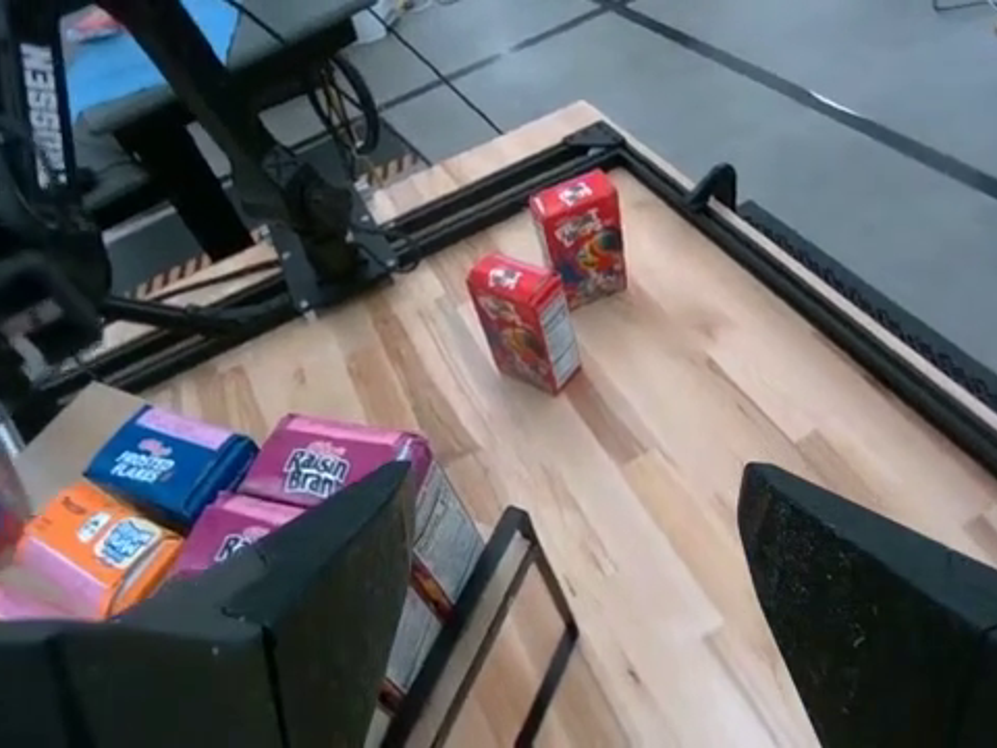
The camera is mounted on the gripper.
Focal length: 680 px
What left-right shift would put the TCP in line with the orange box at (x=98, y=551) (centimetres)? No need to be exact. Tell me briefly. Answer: 18 centimetres to the left.
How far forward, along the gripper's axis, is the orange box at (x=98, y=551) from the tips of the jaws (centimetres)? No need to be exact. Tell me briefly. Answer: The orange box at (x=98, y=551): 13 centimetres.
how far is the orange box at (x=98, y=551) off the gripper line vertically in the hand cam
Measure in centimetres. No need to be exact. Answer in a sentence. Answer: You need 10 centimetres down.
